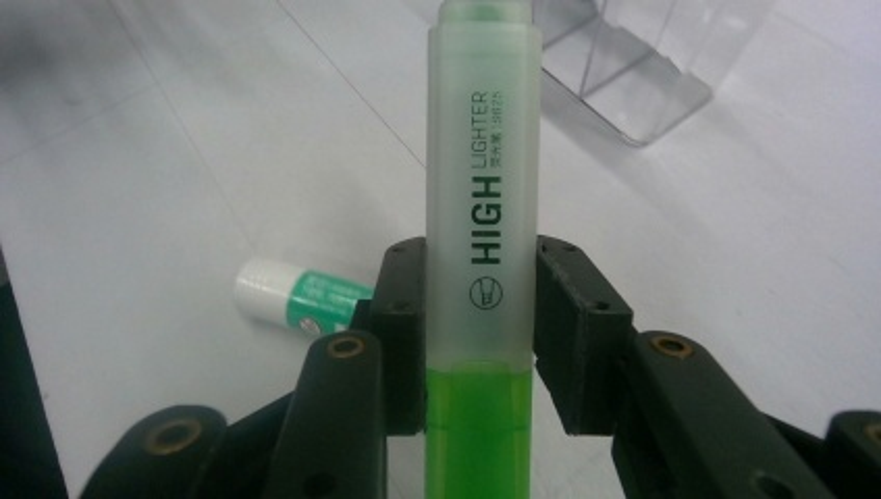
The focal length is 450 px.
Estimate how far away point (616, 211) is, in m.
0.209
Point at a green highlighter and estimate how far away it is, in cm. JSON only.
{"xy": [485, 40], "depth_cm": 7.8}
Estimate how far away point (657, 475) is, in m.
0.061
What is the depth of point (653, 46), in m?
0.181
